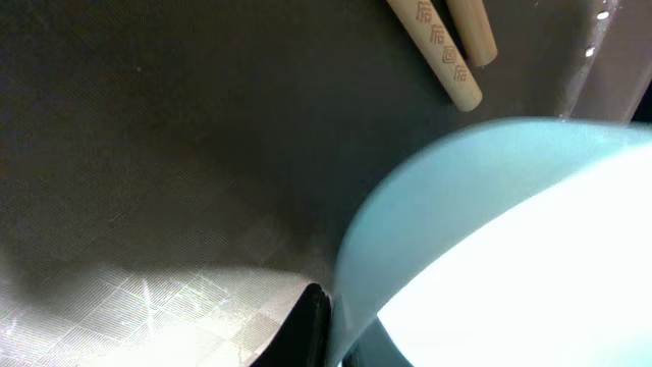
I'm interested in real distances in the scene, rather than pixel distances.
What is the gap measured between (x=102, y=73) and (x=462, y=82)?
0.089 m

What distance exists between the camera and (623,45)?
134mm

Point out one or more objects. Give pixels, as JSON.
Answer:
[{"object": "bowl wall", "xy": [509, 234]}]

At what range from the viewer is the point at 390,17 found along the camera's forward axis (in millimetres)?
84

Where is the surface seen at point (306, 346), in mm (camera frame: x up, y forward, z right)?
(-31, 63, -4)

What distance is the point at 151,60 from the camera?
0.064 m

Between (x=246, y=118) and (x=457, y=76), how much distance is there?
62 mm

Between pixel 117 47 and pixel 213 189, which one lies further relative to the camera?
pixel 213 189

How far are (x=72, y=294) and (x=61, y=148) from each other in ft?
0.117

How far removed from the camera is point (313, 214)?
3.89 inches

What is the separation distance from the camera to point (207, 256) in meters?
0.088

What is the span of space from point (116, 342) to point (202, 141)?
2.34 inches

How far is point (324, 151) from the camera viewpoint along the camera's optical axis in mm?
91

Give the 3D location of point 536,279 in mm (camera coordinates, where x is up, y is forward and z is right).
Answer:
(-37, 126, 80)

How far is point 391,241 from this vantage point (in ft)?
0.278

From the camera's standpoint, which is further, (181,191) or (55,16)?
(181,191)

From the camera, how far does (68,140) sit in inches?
2.51
